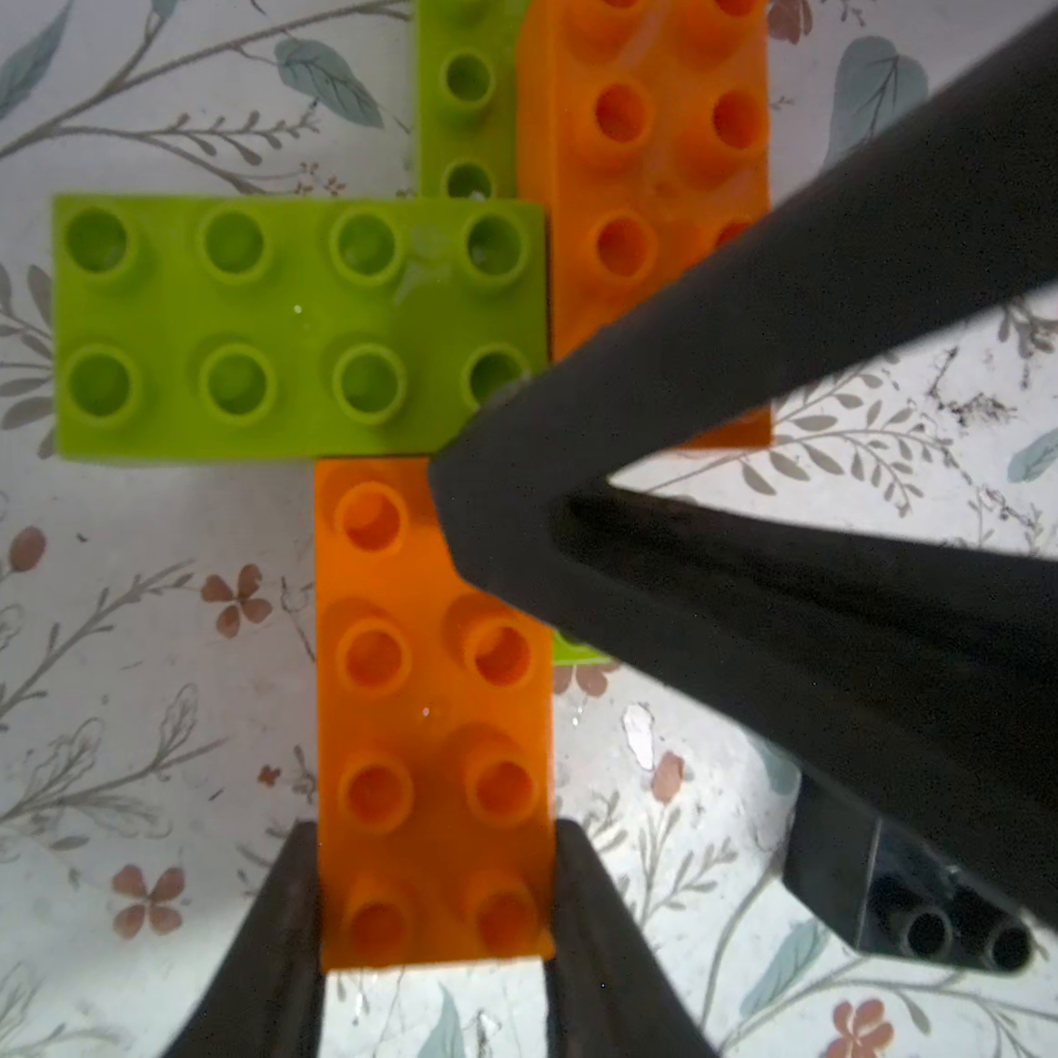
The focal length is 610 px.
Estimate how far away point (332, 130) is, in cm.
11.1
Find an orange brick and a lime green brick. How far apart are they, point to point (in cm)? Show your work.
Orange brick: at (436, 665), depth ≈ 8.1 cm
Lime green brick: at (266, 327), depth ≈ 7.9 cm
Difference across the image ≈ 4.7 cm
Depth difference = 8.1 - 7.9 = 0.2 cm
Distance = √(difference across the image² + depth difference²) = √(4.7² + 0.2²) = 4.7 cm
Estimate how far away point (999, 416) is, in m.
0.12
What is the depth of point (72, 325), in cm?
7.7
